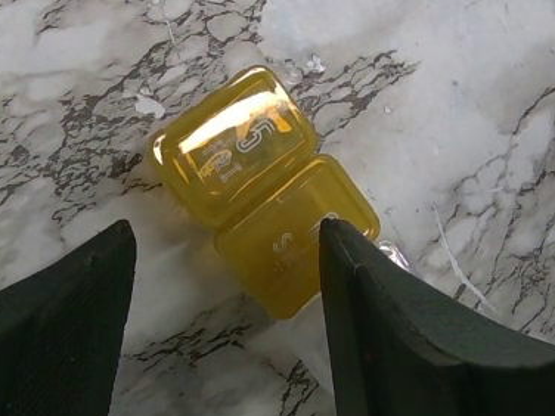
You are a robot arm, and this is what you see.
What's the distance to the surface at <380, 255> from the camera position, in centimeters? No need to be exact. It's roughly 12 cm from the lens.
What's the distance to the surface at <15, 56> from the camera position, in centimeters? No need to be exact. It's roughly 15 cm from the lens.
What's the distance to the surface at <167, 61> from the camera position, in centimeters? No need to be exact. It's roughly 17 cm from the lens.
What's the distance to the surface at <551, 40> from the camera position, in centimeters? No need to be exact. It's roughly 22 cm from the lens.
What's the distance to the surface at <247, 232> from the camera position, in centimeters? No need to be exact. It's roughly 15 cm from the lens.
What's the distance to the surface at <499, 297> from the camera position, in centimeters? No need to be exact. It's roughly 20 cm from the lens.
